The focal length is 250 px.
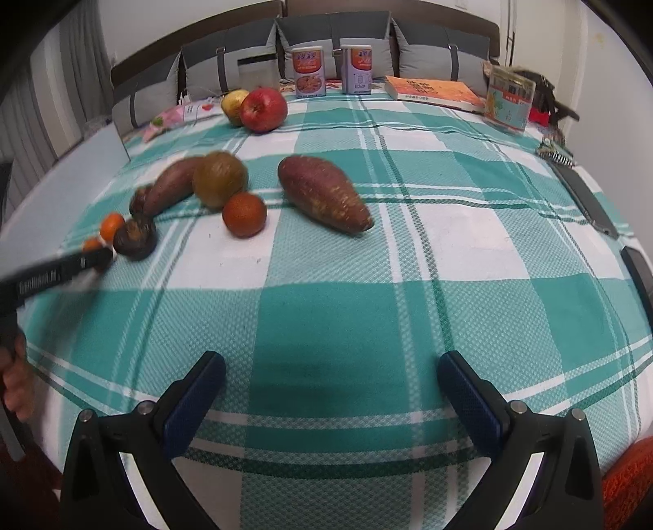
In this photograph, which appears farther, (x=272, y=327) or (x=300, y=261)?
(x=300, y=261)

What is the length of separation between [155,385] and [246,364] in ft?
0.195

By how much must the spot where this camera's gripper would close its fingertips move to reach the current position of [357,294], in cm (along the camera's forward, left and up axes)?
(0.8, -1.4, 2.9)

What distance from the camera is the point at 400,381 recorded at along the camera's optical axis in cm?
10.7

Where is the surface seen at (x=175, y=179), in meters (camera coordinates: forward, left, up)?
(0.190, 0.145, 0.095)

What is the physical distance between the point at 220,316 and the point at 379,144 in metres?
0.243

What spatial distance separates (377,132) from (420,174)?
0.370ft

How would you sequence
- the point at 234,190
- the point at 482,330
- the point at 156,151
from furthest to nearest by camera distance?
the point at 156,151 → the point at 234,190 → the point at 482,330

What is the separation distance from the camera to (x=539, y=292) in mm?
128

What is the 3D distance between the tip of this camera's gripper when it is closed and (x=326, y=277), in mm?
41

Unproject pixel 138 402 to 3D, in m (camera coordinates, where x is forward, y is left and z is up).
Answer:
(0.100, 0.110, -0.070)

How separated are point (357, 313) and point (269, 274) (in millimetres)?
58

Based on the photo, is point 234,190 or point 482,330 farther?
point 234,190

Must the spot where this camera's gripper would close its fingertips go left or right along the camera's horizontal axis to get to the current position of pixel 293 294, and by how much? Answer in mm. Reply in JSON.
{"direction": "left", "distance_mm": 21}

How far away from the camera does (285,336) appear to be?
12.4cm

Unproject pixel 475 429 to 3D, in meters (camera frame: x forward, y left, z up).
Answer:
(0.067, -0.052, -0.053)

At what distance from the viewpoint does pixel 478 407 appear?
2.72 inches

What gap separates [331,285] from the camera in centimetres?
14.1

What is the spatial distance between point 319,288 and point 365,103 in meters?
0.408

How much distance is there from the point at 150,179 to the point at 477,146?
0.445m

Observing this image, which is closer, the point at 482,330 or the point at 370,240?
the point at 482,330

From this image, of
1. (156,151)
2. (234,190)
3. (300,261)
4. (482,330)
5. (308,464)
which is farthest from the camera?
(156,151)

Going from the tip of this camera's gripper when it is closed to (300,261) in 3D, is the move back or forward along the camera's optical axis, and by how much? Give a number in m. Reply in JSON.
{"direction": "forward", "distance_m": 0.024}

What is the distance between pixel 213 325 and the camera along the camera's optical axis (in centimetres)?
13.0

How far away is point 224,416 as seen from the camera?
0.100m

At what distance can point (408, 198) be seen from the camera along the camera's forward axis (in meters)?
0.187

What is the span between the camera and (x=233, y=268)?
0.154 metres
